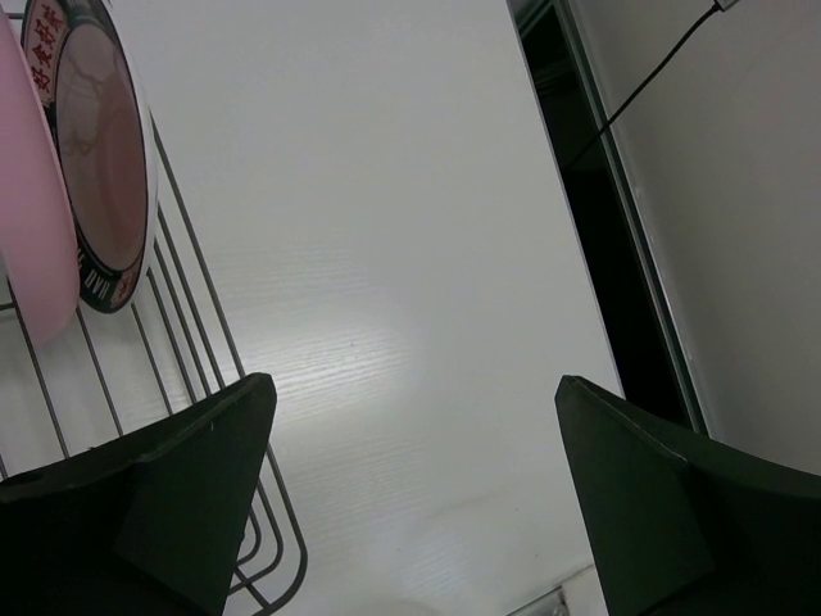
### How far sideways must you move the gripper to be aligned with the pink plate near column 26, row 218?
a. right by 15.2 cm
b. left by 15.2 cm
b

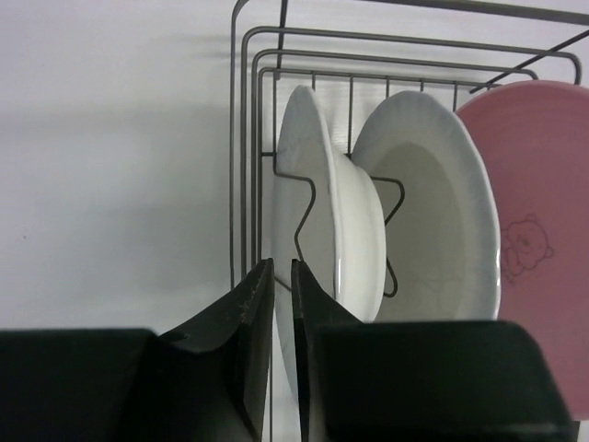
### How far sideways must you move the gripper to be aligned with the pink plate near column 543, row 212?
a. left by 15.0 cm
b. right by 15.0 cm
b

